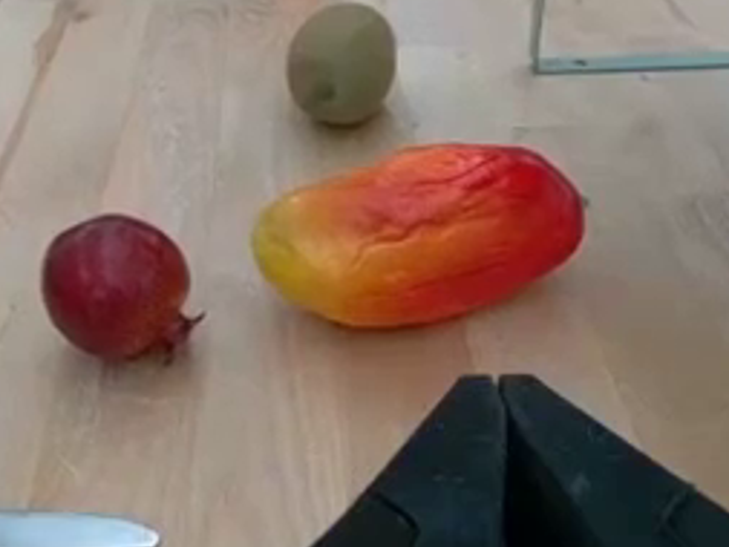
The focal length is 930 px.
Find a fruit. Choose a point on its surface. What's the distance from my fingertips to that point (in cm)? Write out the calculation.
Where the fingertips would meet: at (494, 407), depth: about 10.9 cm
Fruit: at (413, 237), depth: about 31.8 cm
Forward = object depth - fingertip depth = 31.8 - 10.9 = 20.9 cm
Right of the fingertips: about -0.7 cm
Down from the fingertips: about -2.3 cm
Straight-line distance = sqrt(forward^2 + right^2 + down^2) = sqrt(20.9^2 + (-0.7)^2 + (-2.3)^2) = 21.0 cm
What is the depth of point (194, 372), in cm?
32.1
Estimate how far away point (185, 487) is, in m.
0.281
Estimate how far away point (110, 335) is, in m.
0.304
